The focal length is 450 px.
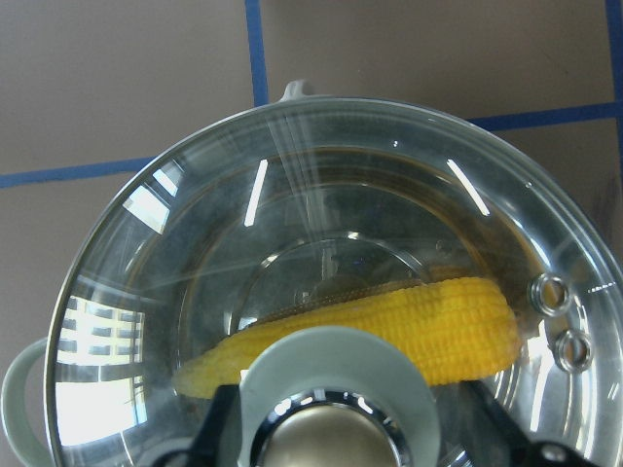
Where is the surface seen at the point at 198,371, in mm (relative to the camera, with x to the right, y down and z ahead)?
(-63, 74, 237)

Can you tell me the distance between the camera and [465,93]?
303 millimetres

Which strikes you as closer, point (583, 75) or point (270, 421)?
point (270, 421)

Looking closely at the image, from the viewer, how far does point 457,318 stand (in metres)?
0.215

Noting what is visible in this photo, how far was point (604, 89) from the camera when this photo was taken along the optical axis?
295 mm

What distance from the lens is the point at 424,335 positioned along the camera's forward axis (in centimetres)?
21.5

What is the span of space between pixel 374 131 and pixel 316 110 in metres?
0.027

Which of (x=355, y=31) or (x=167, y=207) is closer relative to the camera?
(x=167, y=207)

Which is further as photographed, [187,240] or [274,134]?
[187,240]

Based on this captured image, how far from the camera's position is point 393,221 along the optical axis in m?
0.254

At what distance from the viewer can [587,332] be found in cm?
18.3

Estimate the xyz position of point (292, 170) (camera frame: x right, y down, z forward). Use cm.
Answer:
(-1.2, -3.0, 22.3)

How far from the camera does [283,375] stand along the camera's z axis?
137 mm

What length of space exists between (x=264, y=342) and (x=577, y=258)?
148 millimetres

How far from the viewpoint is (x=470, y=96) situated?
0.994ft

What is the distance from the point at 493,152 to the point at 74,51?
307mm
